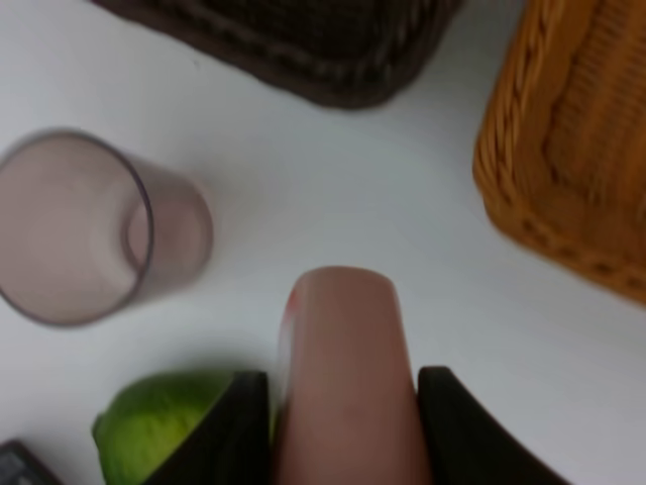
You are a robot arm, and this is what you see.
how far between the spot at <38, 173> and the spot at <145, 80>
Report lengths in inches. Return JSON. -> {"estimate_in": 4.2}
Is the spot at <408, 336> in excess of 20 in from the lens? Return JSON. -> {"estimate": false}
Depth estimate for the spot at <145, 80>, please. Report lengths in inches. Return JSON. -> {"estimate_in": 13.1}
